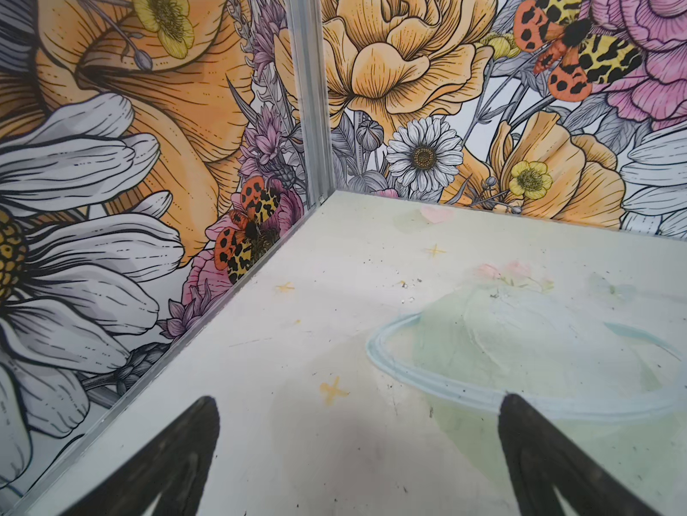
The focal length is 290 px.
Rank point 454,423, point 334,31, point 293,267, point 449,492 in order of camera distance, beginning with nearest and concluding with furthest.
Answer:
point 449,492 < point 454,423 < point 293,267 < point 334,31

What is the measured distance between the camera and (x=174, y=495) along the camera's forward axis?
8.3 cm

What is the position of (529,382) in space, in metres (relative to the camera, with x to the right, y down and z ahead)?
(0.154, 0.096, 0.233)

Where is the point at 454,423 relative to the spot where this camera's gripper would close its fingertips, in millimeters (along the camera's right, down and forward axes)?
(79, 67, 119)

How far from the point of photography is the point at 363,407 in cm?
23.0

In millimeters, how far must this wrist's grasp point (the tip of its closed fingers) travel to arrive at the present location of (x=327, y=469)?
136

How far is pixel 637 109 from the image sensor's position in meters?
0.34

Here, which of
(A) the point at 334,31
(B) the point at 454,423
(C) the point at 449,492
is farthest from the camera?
(A) the point at 334,31

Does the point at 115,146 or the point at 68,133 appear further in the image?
the point at 115,146

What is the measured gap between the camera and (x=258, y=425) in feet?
0.75

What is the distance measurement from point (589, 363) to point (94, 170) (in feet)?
1.45

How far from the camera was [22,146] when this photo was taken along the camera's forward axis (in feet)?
0.68

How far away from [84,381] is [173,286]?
0.10 meters

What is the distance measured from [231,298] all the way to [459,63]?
0.42 m

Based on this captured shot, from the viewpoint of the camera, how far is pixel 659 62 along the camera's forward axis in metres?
0.31

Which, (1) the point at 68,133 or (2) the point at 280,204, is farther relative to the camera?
(2) the point at 280,204

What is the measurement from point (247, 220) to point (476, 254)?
0.32 m

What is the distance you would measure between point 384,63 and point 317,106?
0.12 meters

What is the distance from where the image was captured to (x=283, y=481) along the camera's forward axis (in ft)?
0.65

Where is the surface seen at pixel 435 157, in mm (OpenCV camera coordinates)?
(156, -159, 476)

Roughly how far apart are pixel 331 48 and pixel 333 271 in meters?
0.34

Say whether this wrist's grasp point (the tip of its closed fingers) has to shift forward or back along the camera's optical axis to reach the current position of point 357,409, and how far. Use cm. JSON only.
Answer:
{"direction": "forward", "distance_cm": 13.4}

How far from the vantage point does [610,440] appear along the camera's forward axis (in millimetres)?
196

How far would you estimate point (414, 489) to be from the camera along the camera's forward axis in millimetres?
188

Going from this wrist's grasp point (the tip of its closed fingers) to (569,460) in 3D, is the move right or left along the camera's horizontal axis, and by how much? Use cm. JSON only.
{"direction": "right", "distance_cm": 4.8}

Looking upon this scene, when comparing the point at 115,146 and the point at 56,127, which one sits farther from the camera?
the point at 115,146

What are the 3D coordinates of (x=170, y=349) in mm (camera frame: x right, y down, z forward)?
(-198, 98, 350)
